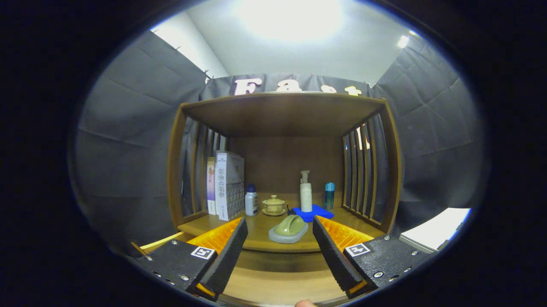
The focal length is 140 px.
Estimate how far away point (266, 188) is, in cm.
59.7
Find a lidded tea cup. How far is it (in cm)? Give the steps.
Location: (273, 206)
Opposite edges: (262, 205), (285, 205)
Size in pixels = 285 - 262 = 23 px
Actual size: about 8.3 cm
Depth = focal length * actual size / size in pixels = 140 * 8.3 / 23 = 50.5 cm
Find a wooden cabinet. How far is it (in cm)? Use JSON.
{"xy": [284, 115], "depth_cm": 39.2}
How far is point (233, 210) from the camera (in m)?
0.435
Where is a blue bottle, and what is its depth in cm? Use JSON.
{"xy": [329, 196], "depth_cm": 47.8}
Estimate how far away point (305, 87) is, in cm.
117.5
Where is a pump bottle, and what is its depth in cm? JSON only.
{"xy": [306, 194], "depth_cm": 50.0}
